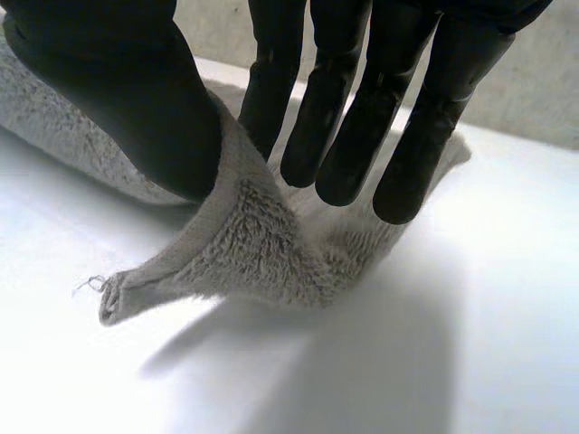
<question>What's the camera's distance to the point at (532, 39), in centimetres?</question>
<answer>47.9 cm</answer>
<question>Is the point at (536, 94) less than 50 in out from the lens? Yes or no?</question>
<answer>yes</answer>
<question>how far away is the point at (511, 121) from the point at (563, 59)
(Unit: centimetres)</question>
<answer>9.5 cm</answer>
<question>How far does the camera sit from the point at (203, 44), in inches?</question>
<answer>29.9 in</answer>
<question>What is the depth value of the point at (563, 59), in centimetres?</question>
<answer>47.1 cm</answer>
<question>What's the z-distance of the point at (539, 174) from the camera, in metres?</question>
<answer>0.447 m</answer>
